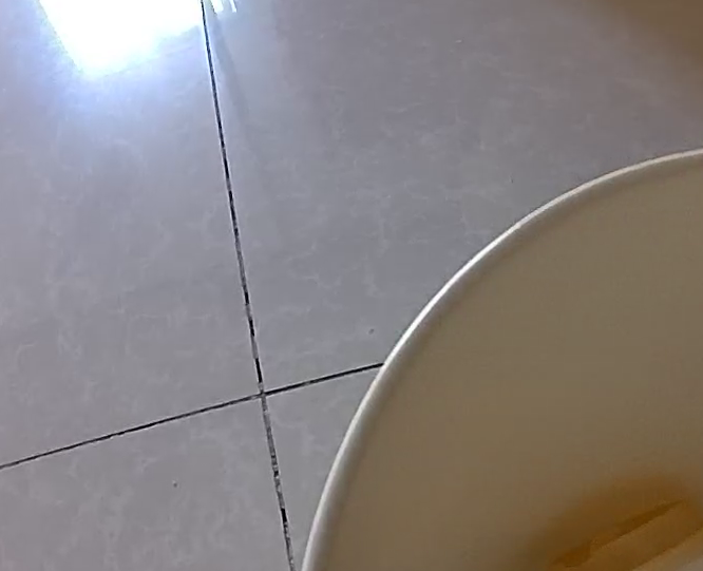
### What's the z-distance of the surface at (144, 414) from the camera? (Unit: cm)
48.7 cm

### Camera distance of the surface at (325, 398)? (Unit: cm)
47.4 cm

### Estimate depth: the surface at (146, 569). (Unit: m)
0.426 m

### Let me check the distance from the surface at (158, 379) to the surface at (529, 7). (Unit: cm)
45.6 cm

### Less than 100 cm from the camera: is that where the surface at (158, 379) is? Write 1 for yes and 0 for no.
1

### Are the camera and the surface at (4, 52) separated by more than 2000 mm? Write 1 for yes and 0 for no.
0

